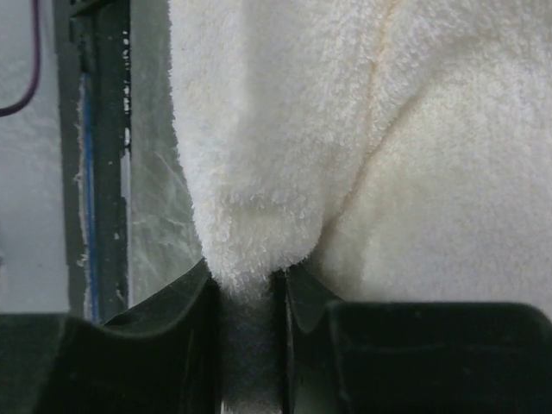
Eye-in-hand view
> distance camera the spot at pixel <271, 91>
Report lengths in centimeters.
The camera is 9.9 cm from the spot at pixel <271, 91>.
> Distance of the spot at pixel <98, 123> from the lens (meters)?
0.278 m or so.
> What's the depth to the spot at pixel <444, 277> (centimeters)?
The depth is 10.0 cm.
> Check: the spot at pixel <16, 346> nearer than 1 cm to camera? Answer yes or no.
no
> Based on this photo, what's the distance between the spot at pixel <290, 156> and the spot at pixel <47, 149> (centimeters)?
It's about 33.8 cm.
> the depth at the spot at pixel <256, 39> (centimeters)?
It's roughly 9.9 cm from the lens.
